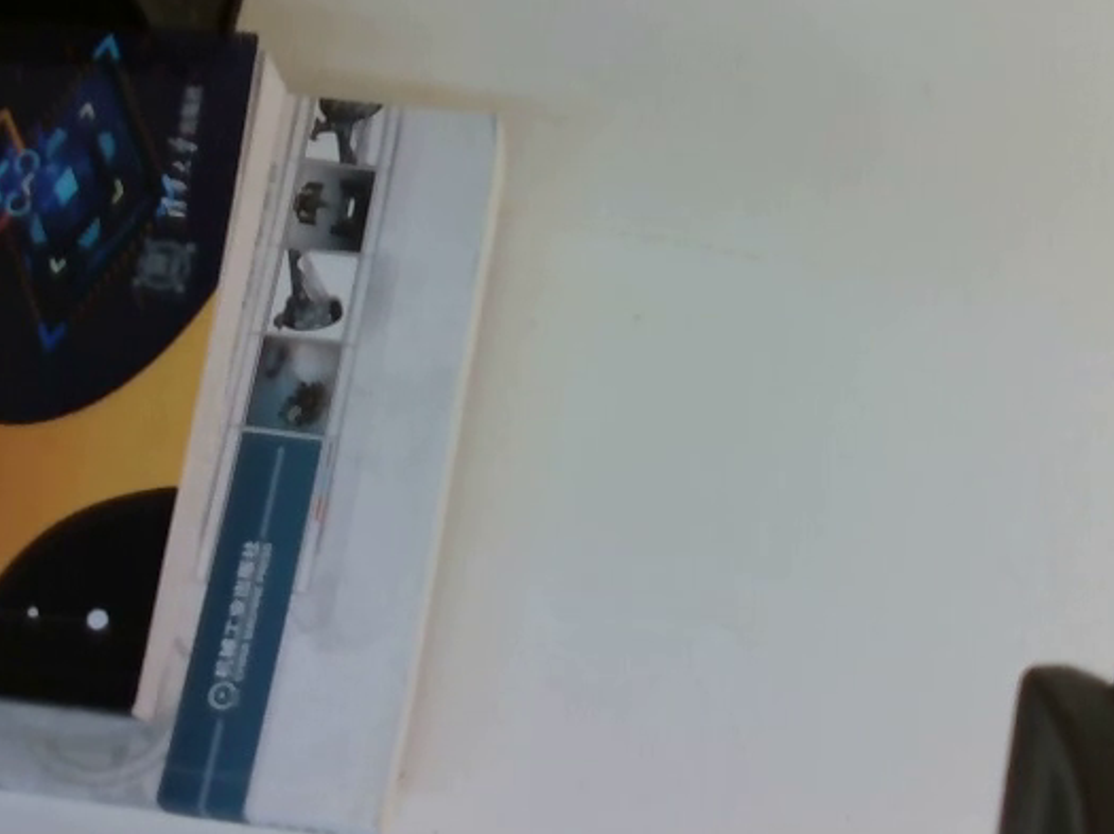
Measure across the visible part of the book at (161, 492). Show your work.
Actual size: about 19.8 cm
Edge pixels: (122, 803), (219, 37)
Size in pixels = sqrt((219 - 122)^2 + (803 - 37)^2) = 772 px
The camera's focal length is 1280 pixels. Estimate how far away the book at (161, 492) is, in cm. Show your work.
Depth = focal length * actual size / size in pixels = 1280 * 19.8 / 772 = 32.8 cm
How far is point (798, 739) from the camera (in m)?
0.342
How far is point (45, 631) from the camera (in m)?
0.310
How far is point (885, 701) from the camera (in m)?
0.345
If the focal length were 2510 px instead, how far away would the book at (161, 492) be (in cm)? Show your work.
Depth = focal length * actual size / size in pixels = 2510 * 19.8 / 772 = 64.4 cm
